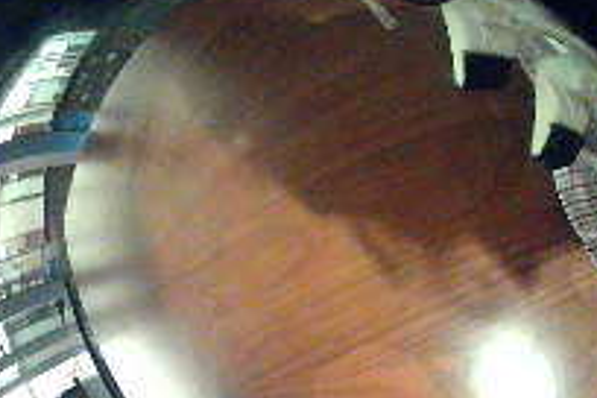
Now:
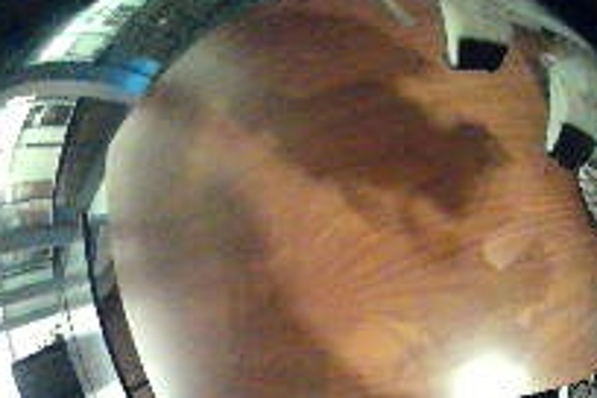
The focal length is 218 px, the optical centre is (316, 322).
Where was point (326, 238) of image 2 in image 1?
[216, 341]
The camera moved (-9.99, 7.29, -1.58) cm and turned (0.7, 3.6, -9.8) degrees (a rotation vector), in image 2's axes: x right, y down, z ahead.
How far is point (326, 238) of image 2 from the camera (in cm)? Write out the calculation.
Match in image 1: (216, 341)
Lens distortion: small
Corrected for the turn = (216, 341) rotated by (-0.7, -3.6, 9.8) degrees = (197, 325)
Parallax in x = 197 - 326 = -129 px
Pixels from centre = 197 - 316 = -119 px
Depth = (focal length · move right - pixels from centre · move ahead) / parallax = (218 · (-9.99) - (-119) · (-1.58)) / (-129) = (-2177.82 - 188.02) / (-129) = -2365.84 / (-129) = 18.3 cm
